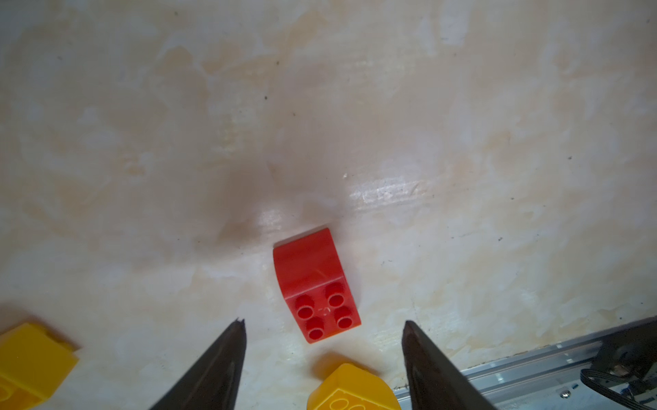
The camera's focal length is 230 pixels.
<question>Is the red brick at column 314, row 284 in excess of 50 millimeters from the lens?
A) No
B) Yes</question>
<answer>B)</answer>
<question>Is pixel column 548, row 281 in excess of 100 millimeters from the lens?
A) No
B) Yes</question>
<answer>B)</answer>
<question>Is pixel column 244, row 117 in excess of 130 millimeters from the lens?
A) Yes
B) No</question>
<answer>B)</answer>
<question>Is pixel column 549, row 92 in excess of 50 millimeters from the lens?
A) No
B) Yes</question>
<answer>B)</answer>
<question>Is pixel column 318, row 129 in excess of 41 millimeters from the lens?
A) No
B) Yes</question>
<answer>B)</answer>
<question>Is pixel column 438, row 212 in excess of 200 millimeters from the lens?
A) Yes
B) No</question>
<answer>B)</answer>
